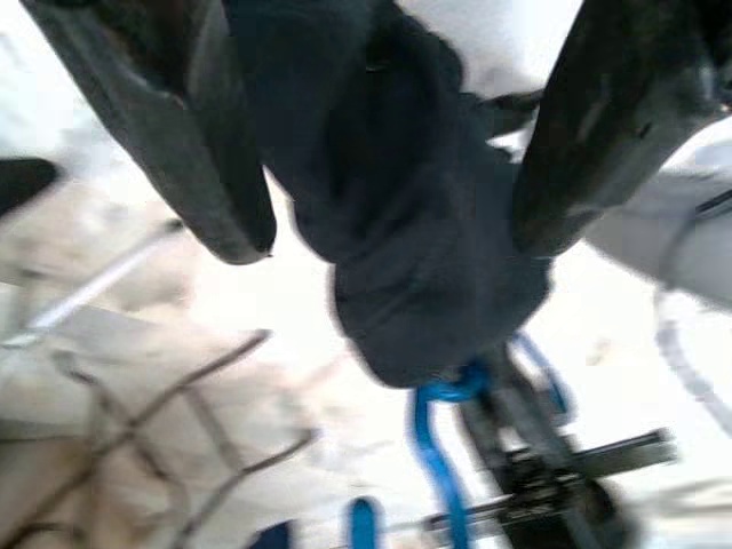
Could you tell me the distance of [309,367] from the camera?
3.907 ft

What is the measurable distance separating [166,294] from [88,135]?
365 millimetres

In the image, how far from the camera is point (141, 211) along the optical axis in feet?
3.080

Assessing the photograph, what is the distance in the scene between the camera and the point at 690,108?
5.9 cm

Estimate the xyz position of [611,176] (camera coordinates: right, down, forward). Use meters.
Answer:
(0.038, -0.016, 0.071)

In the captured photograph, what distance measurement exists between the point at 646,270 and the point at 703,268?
0.047m

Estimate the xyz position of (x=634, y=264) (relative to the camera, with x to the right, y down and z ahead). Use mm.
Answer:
(206, -13, 355)

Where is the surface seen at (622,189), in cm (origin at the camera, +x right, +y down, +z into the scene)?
(4.1, -1.5, 7.3)

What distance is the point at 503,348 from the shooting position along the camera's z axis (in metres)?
0.212

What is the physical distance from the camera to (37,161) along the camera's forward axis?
884 millimetres

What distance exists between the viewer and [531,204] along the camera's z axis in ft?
0.303

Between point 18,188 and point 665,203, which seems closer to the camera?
point 665,203

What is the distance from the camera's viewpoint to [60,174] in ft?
2.974

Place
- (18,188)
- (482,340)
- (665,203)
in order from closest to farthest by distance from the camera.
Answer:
(482,340), (665,203), (18,188)

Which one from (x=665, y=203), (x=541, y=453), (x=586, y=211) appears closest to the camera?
(x=586, y=211)

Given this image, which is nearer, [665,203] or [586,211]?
[586,211]

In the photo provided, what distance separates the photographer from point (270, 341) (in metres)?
1.137

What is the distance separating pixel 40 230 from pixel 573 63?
3.799 feet

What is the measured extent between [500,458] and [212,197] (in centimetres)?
19.8

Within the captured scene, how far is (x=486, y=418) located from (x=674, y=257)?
20.1cm

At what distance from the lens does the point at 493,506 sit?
21.6 cm

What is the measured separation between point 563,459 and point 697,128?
194 millimetres
